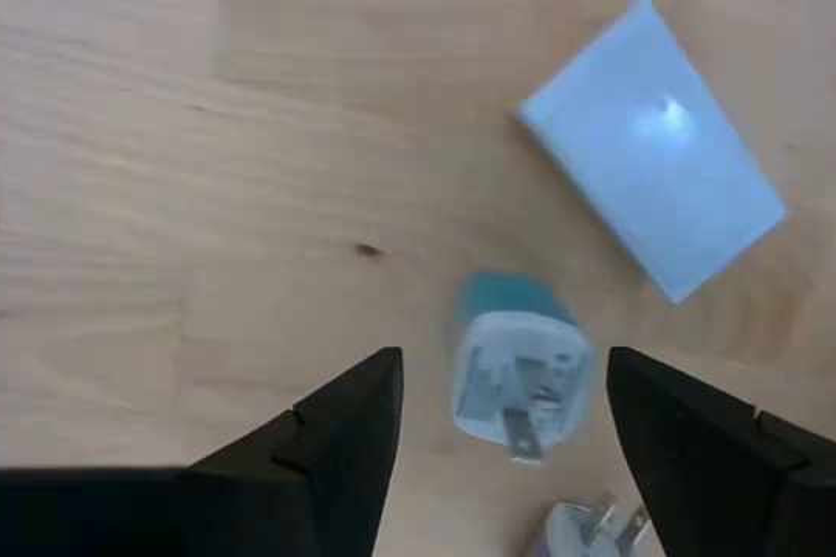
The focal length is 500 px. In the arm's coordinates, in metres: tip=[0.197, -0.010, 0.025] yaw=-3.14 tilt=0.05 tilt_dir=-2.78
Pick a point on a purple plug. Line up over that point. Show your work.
Purple plug: pixel (585, 526)
Going straight down, the gripper lands at: (499, 352)
Gap right in the image ≈ 0.037 m
Gap up in the image ≈ -0.086 m
Image right, in the arm's axes = (cos(yaw), sin(yaw)) = (cos(-3.14), sin(-3.14)) = (-1.000, -0.002)
Image up, in the arm's axes = (-sin(yaw), cos(yaw)) = (0.002, -1.000)
Move = gap right × image right + gap up × image up = 0.037 × (-1.000, -0.002) + (-0.086) × (0.002, -1.000) = (-0.037, 0.086) m
New position = tip + move = (0.197, -0.010) + (-0.037, 0.086) = (0.160, 0.076) m
Length of the move = √((-0.037)² + 0.086²) = 0.094 m
Lined up before moving (within 0.02 m)? 0.094 ≥ 0.02, so no
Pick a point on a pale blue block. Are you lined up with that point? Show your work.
Pale blue block: pixel (650, 147)
Going straight down, the gripper lands at: (499, 352)
Gap right in the image ≈ 0.038 m
Gap up in the image ≈ 0.044 m
Image right, in the arm's axes = (cos(yaw), sin(yaw)) = (cos(-3.14), sin(-3.14)) = (-1.000, -0.002)
Image up, in the arm's axes = (-sin(yaw), cos(yaw)) = (0.002, -1.000)
Move = gap right × image right + gap up × image up = 0.038 × (-1.000, -0.002) + 0.044 × (0.002, -1.000) = (-0.038, -0.044) m
New position = tip + move = (0.197, -0.010) + (-0.038, -0.044) = (0.159, -0.054) m
Length of the move = √((-0.038)² + (-0.044)²) = 0.058 m
Lined up (within 0.02 m)? 0.058 ≥ 0.02, so no
